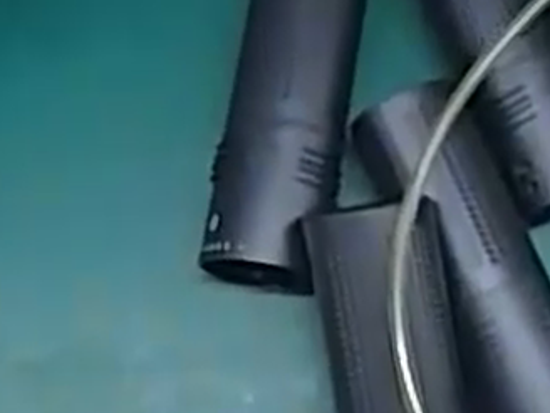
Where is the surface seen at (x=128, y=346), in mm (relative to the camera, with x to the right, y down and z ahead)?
(-70, 67, 639)

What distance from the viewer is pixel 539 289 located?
0.56m

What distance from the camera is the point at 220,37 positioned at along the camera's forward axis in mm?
678

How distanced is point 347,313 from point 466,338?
0.06 metres

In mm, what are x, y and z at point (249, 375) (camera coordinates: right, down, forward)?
(-12, 78, 613)

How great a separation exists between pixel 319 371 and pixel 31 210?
0.17m

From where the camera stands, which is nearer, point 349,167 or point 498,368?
point 498,368

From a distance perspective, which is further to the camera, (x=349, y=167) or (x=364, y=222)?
(x=349, y=167)

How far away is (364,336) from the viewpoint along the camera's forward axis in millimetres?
535

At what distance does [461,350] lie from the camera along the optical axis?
568 millimetres

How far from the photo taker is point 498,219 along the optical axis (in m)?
0.57

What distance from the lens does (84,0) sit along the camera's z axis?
678 mm

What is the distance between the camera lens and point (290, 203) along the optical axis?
1.859 ft

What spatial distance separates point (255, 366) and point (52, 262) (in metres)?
0.12

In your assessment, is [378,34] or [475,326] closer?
[475,326]

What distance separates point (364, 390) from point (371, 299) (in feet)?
0.12

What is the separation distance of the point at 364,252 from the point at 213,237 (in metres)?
0.07

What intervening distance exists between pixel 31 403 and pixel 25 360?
24 mm

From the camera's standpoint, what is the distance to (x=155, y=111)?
676 mm

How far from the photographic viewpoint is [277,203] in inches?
22.19

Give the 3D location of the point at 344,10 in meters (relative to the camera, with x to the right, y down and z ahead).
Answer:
(0.031, -0.088, 0.586)
